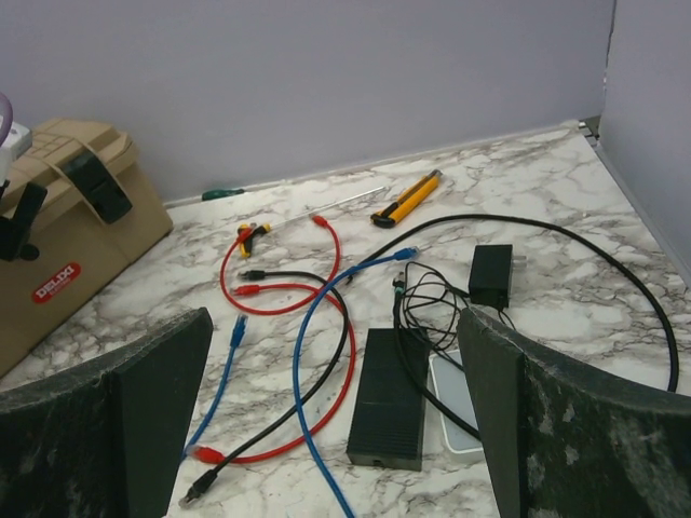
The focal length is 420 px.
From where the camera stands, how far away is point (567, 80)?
2.199 ft

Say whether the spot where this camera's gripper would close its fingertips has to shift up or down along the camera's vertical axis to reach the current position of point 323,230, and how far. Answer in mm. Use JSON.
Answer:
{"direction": "up", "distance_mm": 70}

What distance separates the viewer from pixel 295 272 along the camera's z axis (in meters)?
0.612

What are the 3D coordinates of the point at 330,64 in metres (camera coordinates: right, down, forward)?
(-0.029, -0.315, 0.669)

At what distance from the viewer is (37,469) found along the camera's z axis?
0.068m

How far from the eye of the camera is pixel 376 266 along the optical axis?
58.4 centimetres

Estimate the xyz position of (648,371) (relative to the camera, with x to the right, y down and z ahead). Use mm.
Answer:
(280, 103, 391)

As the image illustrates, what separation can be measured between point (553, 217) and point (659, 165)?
148 millimetres

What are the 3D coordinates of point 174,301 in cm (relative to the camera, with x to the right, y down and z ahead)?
(-26.6, 6.0, 64.3)

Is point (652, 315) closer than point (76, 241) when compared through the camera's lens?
Yes

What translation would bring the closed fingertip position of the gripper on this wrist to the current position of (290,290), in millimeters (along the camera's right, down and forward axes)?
(-75, 21, 445)

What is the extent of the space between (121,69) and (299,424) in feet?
2.081

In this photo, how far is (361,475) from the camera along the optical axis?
1.295 ft

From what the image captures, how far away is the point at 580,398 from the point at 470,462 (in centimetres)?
35.1

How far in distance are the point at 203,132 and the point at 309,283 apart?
14.85 inches

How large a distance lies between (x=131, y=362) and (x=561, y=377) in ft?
0.306

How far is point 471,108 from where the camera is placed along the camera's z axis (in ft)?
2.322

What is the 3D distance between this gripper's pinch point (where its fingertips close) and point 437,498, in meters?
0.296

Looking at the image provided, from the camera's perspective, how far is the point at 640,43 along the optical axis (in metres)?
0.547

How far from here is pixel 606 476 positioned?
0.063 metres

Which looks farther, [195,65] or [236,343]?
[195,65]

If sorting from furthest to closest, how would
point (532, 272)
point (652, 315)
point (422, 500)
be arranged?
point (532, 272), point (652, 315), point (422, 500)

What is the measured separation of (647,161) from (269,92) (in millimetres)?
577

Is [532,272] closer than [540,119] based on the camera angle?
Yes

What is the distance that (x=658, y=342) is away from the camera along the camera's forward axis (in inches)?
16.04

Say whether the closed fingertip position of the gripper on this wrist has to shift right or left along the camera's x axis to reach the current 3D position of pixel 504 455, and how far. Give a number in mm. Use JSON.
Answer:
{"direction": "right", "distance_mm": 45}

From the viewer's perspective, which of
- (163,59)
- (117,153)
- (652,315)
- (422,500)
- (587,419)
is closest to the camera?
(587,419)
